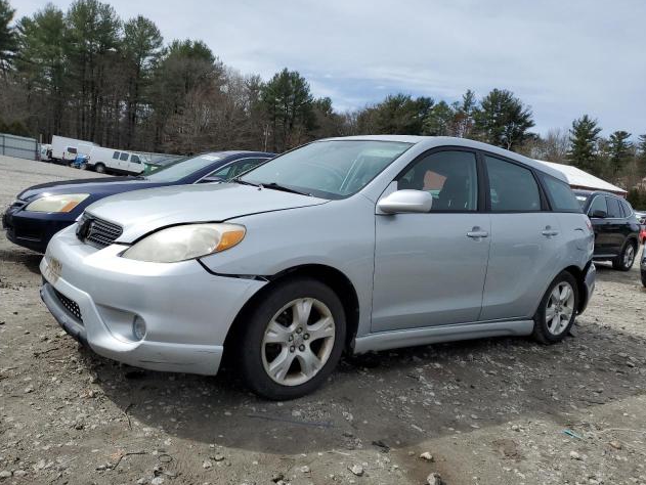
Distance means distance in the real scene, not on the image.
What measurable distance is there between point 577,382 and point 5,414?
3.89 metres

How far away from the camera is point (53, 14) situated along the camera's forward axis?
5663cm

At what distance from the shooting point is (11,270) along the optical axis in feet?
18.1

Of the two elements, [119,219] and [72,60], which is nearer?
[119,219]

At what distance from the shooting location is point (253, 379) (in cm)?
290

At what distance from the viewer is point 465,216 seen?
389cm

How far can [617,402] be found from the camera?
152 inches

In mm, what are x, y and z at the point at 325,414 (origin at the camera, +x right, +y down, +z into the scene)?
(12, 975, 3008)

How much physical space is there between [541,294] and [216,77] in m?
58.4

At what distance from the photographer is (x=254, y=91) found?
60115 mm

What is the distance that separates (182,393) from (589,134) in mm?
77080

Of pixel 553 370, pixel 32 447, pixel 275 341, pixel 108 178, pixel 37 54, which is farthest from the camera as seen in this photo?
pixel 37 54

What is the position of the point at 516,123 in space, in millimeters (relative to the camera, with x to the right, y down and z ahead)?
(24212, -14925, 66463)

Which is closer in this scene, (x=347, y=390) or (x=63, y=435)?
(x=63, y=435)

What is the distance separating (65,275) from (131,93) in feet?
208

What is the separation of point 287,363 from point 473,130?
69599 millimetres

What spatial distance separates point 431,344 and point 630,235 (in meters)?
10.1

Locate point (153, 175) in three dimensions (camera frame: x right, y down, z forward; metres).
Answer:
(-2.11, -0.83, 6.61)

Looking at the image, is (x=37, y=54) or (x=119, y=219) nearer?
(x=119, y=219)

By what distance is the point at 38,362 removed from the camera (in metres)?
3.27

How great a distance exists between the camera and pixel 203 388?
10.3ft

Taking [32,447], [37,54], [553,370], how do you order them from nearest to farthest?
1. [32,447]
2. [553,370]
3. [37,54]

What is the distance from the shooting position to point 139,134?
6379 cm
